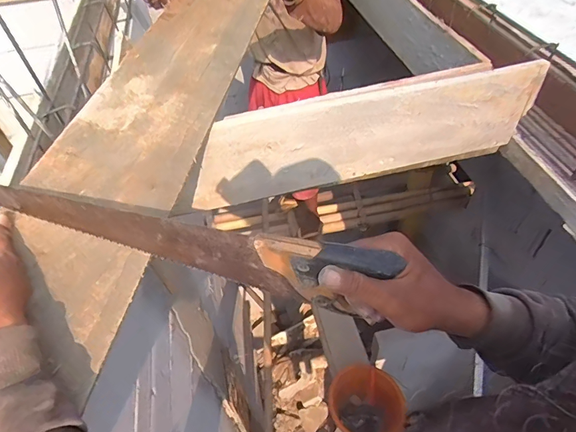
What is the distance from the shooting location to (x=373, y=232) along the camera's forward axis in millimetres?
2393

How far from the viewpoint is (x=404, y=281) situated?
345 millimetres

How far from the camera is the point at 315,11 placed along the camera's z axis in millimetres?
1136

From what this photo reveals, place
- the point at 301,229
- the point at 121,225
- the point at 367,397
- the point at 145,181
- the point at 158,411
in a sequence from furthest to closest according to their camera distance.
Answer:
the point at 301,229 > the point at 367,397 > the point at 158,411 > the point at 145,181 > the point at 121,225

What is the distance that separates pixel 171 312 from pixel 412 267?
2.820 ft

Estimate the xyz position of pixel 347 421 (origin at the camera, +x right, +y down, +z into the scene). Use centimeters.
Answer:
(21.7, 75.5, 141.0)

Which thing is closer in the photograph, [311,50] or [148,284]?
[148,284]

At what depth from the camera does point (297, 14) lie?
3.815ft

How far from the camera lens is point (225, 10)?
2.739ft

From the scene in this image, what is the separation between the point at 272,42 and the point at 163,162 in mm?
1083

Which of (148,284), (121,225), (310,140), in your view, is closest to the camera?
(121,225)

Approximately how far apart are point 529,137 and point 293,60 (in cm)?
94.3

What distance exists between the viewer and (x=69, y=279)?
414 millimetres

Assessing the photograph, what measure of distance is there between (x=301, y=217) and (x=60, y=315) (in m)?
1.93

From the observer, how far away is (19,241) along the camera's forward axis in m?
0.41

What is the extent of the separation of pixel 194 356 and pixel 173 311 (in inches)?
9.18

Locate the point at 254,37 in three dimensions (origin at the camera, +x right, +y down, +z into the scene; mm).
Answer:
(-128, -690, 1495)

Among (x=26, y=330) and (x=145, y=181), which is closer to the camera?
(x=26, y=330)

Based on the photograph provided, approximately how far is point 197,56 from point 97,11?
24.51 inches

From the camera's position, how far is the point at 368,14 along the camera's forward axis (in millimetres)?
1367

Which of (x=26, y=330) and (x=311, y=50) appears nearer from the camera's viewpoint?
(x=26, y=330)

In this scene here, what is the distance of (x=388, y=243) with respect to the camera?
366 mm

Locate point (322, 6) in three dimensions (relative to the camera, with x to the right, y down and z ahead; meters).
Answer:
(0.100, -0.608, 1.126)
